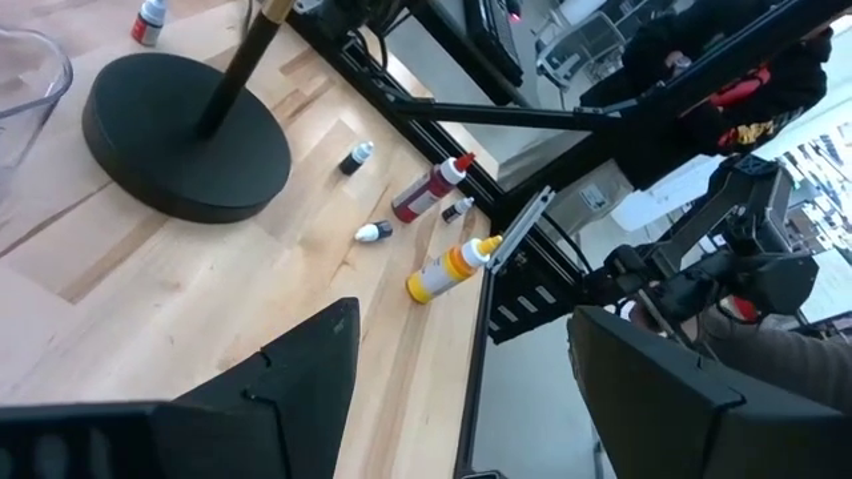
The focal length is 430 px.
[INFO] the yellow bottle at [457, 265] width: 3.2 cm
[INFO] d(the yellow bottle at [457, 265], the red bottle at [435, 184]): 10.4 cm
